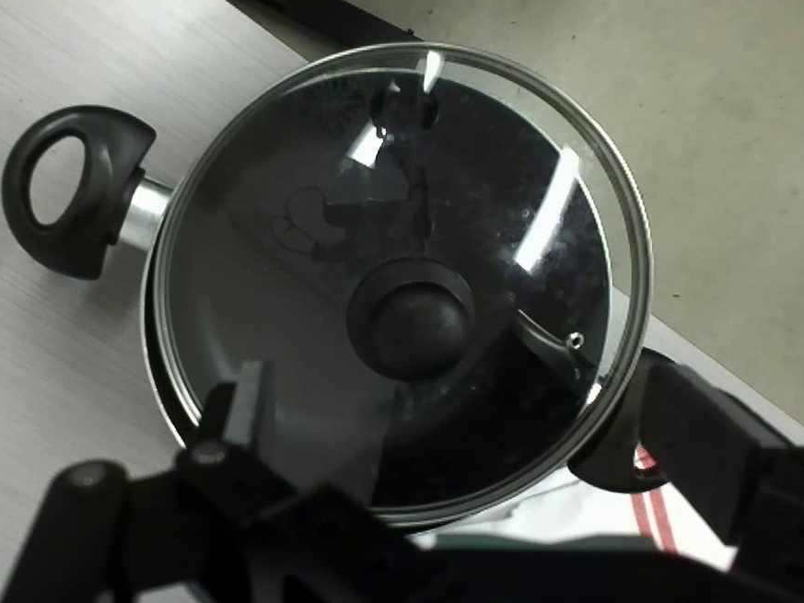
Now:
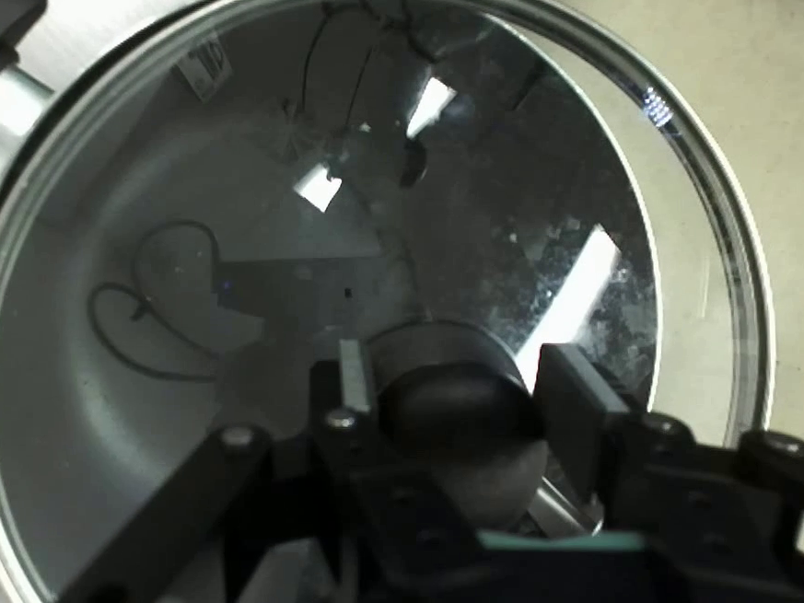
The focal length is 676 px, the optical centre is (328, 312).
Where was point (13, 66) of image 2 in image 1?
[144, 178]
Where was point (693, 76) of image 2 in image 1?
out of view
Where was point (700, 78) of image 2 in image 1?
out of view
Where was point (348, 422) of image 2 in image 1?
on the gripper
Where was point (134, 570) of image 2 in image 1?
on the gripper
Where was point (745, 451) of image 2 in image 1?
on the gripper
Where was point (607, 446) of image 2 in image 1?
on the gripper
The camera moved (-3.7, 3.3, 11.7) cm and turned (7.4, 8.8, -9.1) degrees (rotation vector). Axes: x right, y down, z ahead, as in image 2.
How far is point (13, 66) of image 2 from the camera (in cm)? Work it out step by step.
In image 1: (144, 178)
Lens distortion: small
Corrected for the turn = (144, 178) rotated by (-7.4, -8.8, 9.1) degrees = (50, 226)
Parallax in y = 226 − 66 = 160 px
Pixels from centre = 226 − 312 = -86 px
Depth = (focal length × move down − pixels from centre × move ahead) / parallax = (676 × 3.3 − (-86) × 11.7) / 160 = (2230.8 − (-1006.2)) / 160 = 3237 / 160 = 20.2 cm
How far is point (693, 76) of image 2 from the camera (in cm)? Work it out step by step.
In image 1: out of view, so can't triangulate
Depth by eye ≈ 147.1 cm
